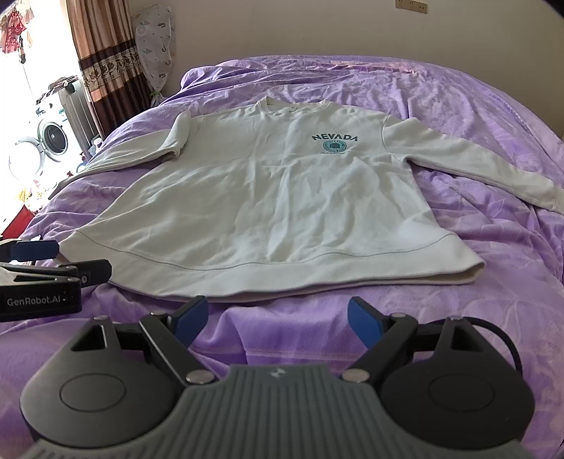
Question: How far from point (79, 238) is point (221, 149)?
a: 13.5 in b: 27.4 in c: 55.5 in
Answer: a

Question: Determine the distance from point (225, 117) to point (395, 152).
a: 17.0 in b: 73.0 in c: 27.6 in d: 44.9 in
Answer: a

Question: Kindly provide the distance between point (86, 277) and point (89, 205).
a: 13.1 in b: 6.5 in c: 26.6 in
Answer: a

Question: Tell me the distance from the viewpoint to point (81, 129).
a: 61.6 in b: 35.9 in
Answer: a

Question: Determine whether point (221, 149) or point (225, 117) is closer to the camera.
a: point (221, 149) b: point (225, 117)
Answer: a

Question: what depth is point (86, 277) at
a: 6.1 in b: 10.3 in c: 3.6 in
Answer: a

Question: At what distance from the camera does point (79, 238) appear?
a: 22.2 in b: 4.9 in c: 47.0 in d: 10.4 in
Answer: d

